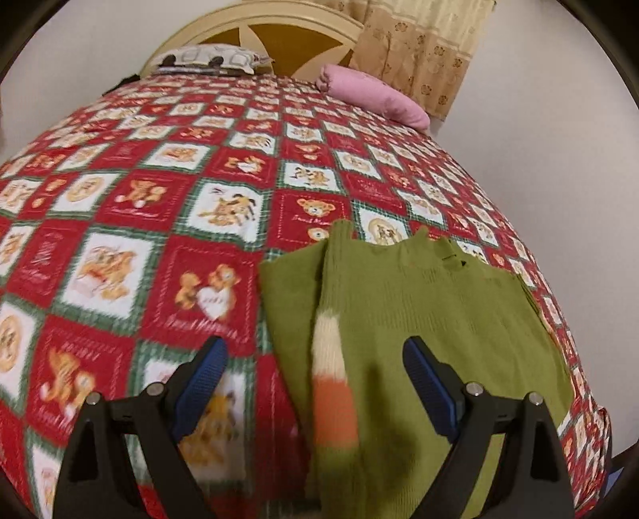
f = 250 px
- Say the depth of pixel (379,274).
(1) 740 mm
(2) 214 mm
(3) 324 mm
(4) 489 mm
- 2
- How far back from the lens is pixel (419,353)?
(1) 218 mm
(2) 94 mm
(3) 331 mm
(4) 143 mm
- 2
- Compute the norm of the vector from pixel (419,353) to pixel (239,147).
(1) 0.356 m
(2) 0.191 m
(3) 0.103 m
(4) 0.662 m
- 1
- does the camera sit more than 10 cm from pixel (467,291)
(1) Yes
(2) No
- 1
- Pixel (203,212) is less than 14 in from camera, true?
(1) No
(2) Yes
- 2
